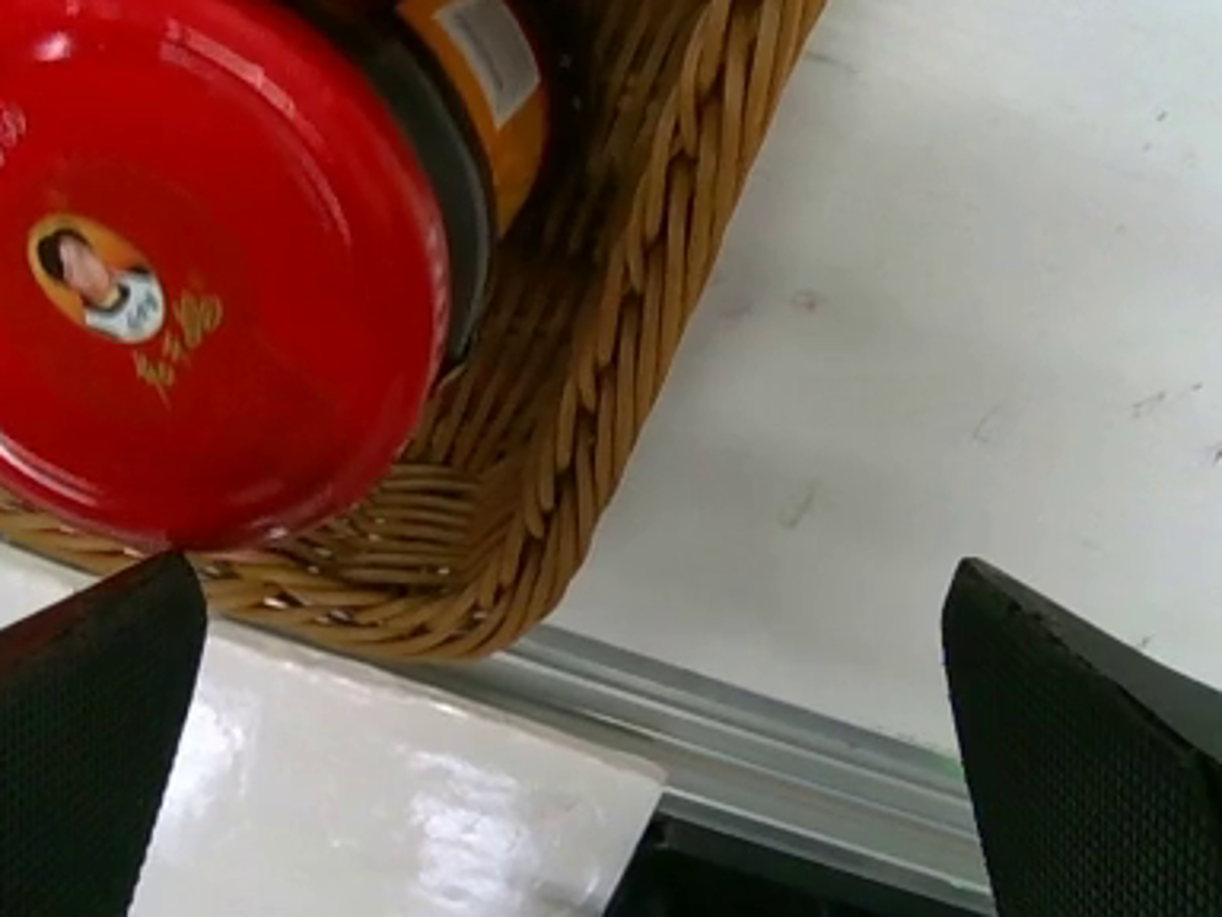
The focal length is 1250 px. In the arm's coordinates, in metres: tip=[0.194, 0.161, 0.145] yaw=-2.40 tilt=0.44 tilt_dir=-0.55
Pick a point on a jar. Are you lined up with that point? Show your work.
Jar: pixel (170, 202)
Where the gripper would land: (642, 343)
Gap right in the image ~ -0.040 m
Gap up in the image ~ 0.047 m
Image right, in the arm's axes = (cos(yaw), sin(yaw)) = (cos(-2.40), sin(-2.40)) = (-0.737, -0.675)
Image up, in the arm's axes = (-sin(yaw), cos(yaw)) = (0.675, -0.737)
Move = gap right * image right + gap up * image up = -0.040 * (-0.737, -0.675) + 0.047 * (0.675, -0.737) = (0.061, -0.008) m
Goal = tip + move = (0.194, 0.161) + (0.061, -0.008) = (0.255, 0.153) m
Distance to move = sqrt(0.061**2 + (-0.008)**2) = 0.062 m
Lined up (within 0.02 m)? 0.062 >= 0.02, so no
